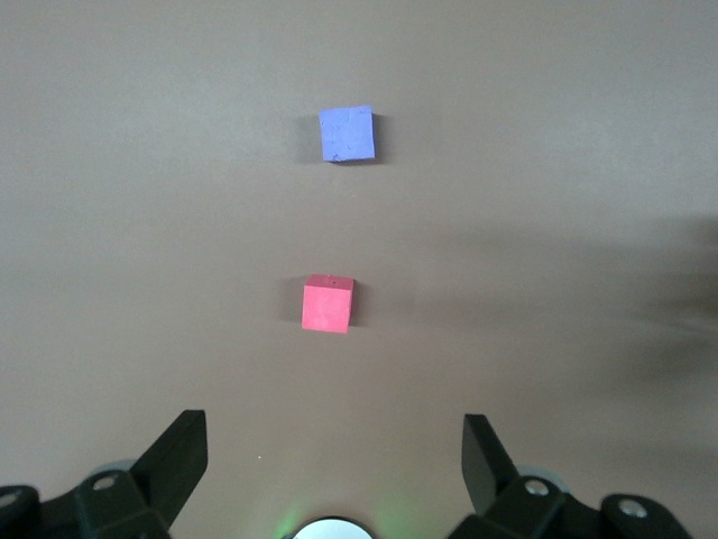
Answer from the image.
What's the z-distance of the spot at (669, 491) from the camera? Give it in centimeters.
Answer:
67.1 cm
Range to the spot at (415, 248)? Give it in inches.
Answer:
23.6 in
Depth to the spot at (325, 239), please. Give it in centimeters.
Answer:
60.0 cm
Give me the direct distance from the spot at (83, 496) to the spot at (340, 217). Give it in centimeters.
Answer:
50.8 cm
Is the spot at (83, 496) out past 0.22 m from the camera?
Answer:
No
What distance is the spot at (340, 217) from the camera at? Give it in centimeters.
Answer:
59.3 cm
